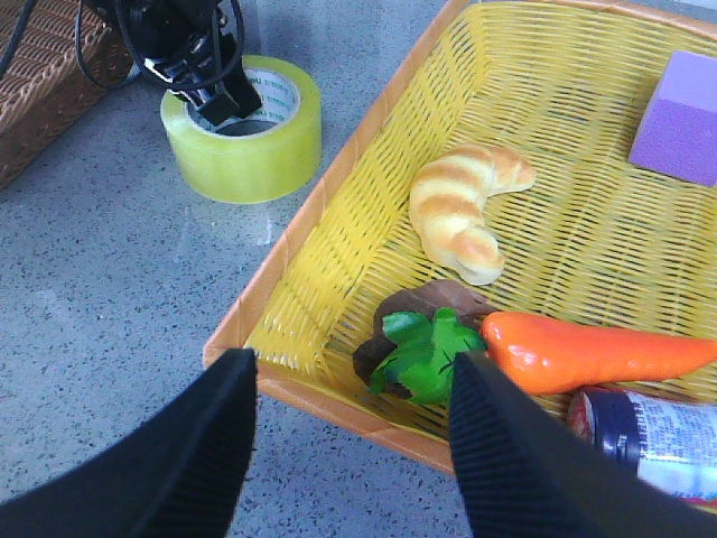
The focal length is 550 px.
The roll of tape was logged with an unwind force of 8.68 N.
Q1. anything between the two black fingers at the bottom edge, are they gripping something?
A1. No, the fingers are open and don't appear to be gripping anything.

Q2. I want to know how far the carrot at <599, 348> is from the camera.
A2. 10.9 in

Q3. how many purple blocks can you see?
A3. Just one.

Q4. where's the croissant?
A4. The croissant is in the yellow basket.

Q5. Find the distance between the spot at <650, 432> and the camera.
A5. 9.5 in

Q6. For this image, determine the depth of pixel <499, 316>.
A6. 10.7 in

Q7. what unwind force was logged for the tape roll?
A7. 8.68 N

